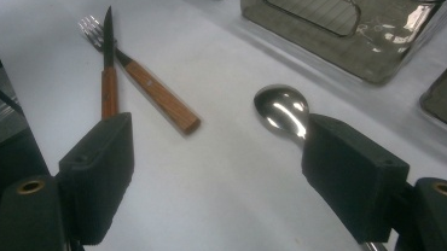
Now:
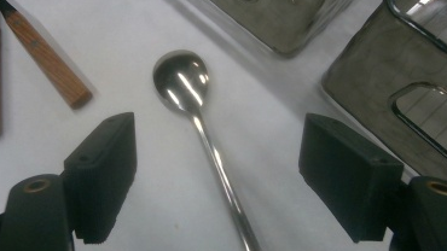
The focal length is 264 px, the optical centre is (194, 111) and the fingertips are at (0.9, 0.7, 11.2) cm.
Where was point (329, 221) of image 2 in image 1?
out of view
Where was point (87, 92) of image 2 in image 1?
[197, 119]
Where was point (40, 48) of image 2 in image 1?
[155, 86]
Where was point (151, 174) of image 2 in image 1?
[263, 191]
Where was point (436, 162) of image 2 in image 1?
out of view
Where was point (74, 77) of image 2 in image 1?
[185, 108]
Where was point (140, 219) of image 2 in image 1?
[259, 233]
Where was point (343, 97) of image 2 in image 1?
out of view
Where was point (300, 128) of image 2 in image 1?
[406, 146]
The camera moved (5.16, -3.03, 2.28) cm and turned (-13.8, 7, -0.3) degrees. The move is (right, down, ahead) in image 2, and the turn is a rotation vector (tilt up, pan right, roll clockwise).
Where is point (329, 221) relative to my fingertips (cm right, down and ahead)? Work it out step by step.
In image 1: out of view, so can't triangulate
Depth by eye ≈ 14.8 cm
Right of the camera ≈ 7.7 cm
Down from the camera ≈ 6.3 cm
Offset = (right, down, depth) - fingertips = (7.7, 6.3, 14.8) - (0.9, 0.7, 11.2) = (6.8, 5.6, 3.6) cm
If I closed now, would that point be between the fingertips? no
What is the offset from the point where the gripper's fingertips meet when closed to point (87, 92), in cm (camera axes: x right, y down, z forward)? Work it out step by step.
In image 1: (197, 119)
Lens distortion: small
With the camera's turn undone = (197, 119) rotated by (13.8, -7, 0.3) degrees = (164, 54)
Disparity in x = 164 - 87 = 77 px
Pixels from centre = 164 - 194 = -30 px
Depth = (focal length · move right - pixels from centre · move ahead) / disparity = (264 · 5.16 - (-30) · 2.28) / 77 = (1362.24 - (-68.4)) / 77 = 1430.64 / 77 = 18.6 cm
Right of the camera = (x - centre x) · depth / focal length = (87 - 194) · 18.6 / 264 = -7.5 cm
Down from the camera = (y - centre y) · depth / focal length = (92 - 111) · 18.6 / 264 = -1.3 cm
Offset = (right, down, depth) - fingertips = (-7.5, -1.3, 18.6) - (0.9, 0.7, 11.2) = (-8.4, -2.0, 7.4) cm
If I closed now, would that point be between the fingertips? no
